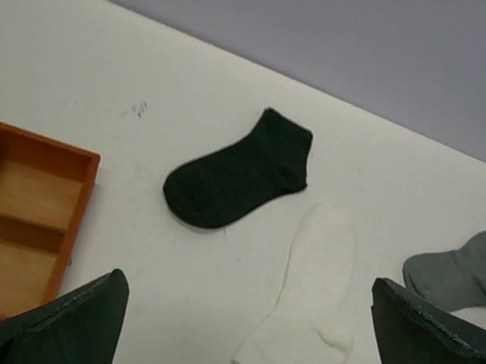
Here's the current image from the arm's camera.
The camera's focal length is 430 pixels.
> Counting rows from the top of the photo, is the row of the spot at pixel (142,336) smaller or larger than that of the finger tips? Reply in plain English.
The row number is larger for the spot at pixel (142,336).
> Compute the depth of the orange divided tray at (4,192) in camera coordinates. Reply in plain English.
From the viewpoint of this photo, the orange divided tray at (4,192) is 395 millimetres away.
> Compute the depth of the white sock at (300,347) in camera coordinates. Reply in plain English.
From the viewpoint of this photo, the white sock at (300,347) is 467 millimetres away.
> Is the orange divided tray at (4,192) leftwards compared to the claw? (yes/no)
yes
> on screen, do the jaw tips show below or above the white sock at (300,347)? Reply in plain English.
In the picture, the jaw tips are above the white sock at (300,347).
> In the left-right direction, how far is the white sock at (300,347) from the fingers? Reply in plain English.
Taken left-right from the claw, the white sock at (300,347) is located 42 millimetres right.
